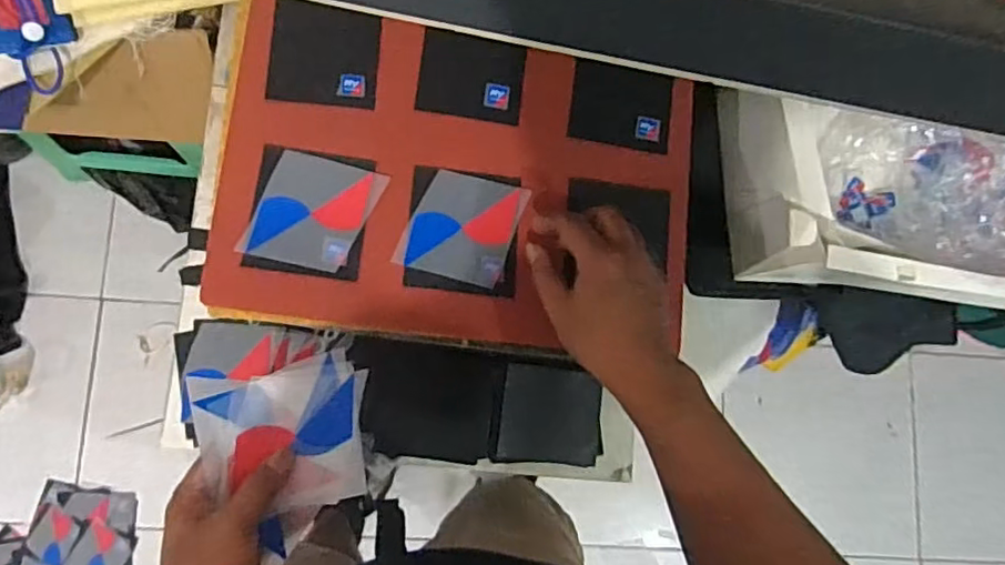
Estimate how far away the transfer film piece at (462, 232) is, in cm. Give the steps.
Edge pixels: (480, 176), (448, 291)
Physical span ≈ 9.7 cm
Span in pixels = sqrt((480 - 448)^2 + (291 - 176)^2) = 119 px
Focal length ≈ 670 px
Depth = focal length * physical span / span in pixels = 670 * 9.7 / 119 = 54.6 cm
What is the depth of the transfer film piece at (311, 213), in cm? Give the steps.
Edge pixels: (332, 158), (282, 269)
Physical span ≈ 9.6 cm
Span in pixels = sqrt((332 - 282)^2 + (269 - 158)^2) = 122 px
Depth = focal length * physical span / span in pixels = 670 * 9.6 / 122 = 52.7 cm
